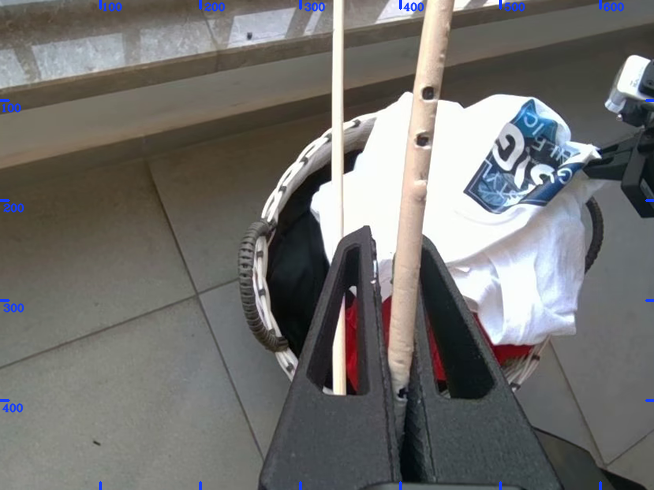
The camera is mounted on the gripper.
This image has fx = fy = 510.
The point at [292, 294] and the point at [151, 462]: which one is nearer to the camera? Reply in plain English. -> Between the point at [292, 294] and the point at [151, 462], the one closer to the camera is the point at [292, 294].
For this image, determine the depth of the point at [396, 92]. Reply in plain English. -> The range from the camera to the point at [396, 92] is 103.0 cm.
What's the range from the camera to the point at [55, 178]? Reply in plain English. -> Seen from the camera, the point at [55, 178] lies at a depth of 79.9 cm.
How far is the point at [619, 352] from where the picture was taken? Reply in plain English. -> The point at [619, 352] appears at a camera distance of 109.1 cm.
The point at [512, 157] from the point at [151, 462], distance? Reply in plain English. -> Measured in 3D, the distance from the point at [512, 157] to the point at [151, 462] is 65.3 cm.
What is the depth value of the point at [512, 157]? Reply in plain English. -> In this image, the depth of the point at [512, 157] is roughly 53.1 cm.
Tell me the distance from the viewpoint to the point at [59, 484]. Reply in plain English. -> The depth at the point at [59, 484] is 71.2 cm.
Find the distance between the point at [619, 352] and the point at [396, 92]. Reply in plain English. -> In the real scene, the point at [619, 352] and the point at [396, 92] are separated by 73.4 cm, point to point.
